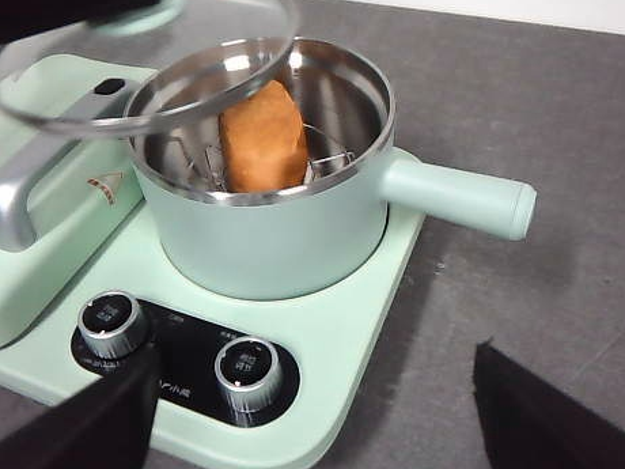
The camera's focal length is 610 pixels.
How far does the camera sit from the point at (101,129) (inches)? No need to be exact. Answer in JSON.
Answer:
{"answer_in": 13}
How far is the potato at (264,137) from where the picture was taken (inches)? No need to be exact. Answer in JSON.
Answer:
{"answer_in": 13}
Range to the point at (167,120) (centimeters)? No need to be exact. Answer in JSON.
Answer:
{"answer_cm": 32}
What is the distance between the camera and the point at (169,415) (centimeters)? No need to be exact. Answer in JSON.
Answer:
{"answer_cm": 32}
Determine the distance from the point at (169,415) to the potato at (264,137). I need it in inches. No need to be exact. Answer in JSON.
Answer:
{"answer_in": 6}
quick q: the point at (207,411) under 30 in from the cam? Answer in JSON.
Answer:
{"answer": true}
